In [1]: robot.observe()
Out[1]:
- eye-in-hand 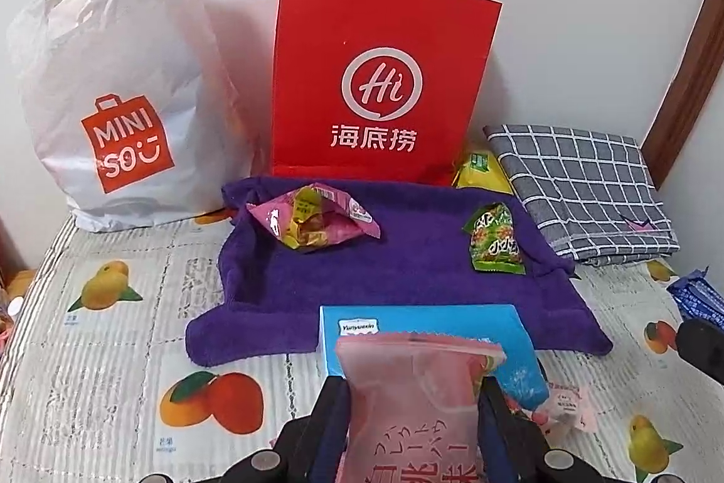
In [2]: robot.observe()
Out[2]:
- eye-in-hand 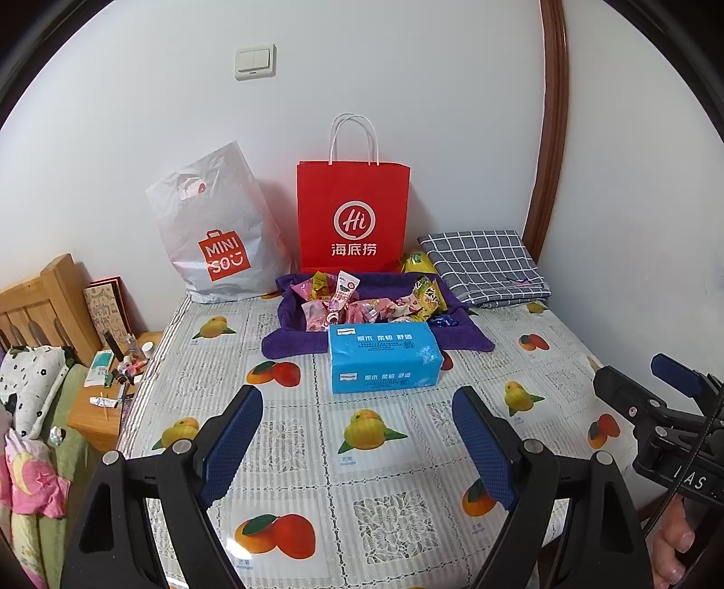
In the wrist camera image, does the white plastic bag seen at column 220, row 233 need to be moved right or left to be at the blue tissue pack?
right
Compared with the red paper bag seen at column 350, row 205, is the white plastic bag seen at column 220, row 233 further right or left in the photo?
left
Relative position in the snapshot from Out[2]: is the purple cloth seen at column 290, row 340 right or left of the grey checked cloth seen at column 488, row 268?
left
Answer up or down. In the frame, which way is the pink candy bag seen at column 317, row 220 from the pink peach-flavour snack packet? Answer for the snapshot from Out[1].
up
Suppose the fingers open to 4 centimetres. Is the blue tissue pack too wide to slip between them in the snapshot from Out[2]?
yes
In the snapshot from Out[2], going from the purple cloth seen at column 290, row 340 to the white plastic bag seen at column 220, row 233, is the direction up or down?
up
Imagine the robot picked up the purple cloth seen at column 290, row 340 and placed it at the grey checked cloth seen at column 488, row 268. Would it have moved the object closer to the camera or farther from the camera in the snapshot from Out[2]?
farther
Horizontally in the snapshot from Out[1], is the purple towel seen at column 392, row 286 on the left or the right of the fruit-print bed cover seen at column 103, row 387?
right
